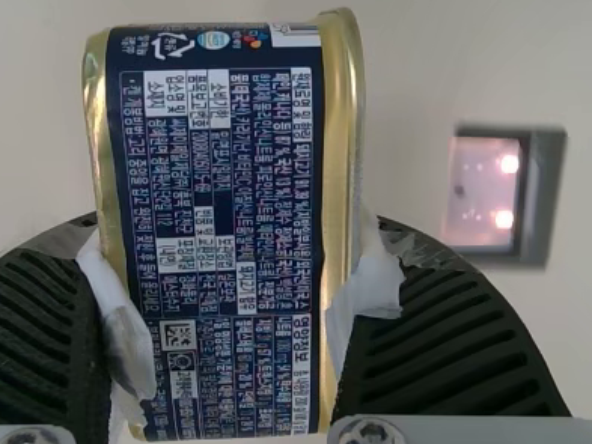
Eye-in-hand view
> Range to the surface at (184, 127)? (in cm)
around 9.6 centimetres
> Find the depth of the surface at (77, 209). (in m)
around 0.213 metres
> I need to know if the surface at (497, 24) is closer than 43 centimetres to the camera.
yes
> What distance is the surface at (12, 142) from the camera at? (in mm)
around 203 millimetres
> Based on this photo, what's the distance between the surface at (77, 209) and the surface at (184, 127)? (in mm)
around 133 millimetres
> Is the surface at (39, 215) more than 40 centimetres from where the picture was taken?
no
